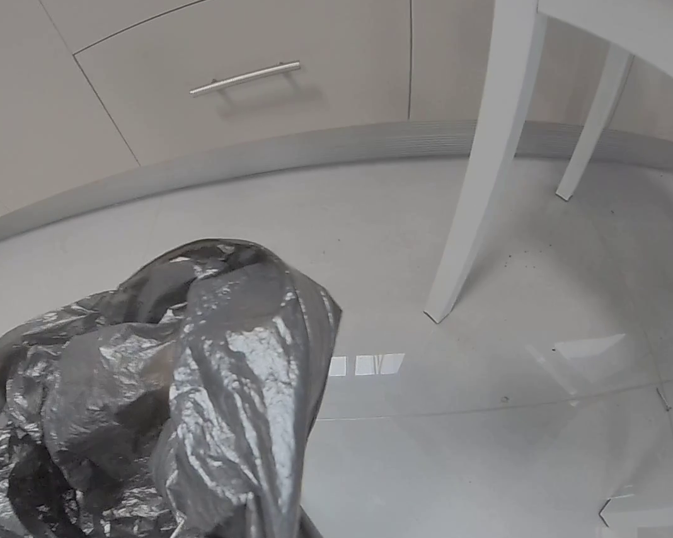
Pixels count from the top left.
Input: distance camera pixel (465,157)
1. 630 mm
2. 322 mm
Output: 1
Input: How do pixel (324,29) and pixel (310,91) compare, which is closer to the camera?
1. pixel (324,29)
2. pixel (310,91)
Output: 1
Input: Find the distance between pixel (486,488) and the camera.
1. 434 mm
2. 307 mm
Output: 2
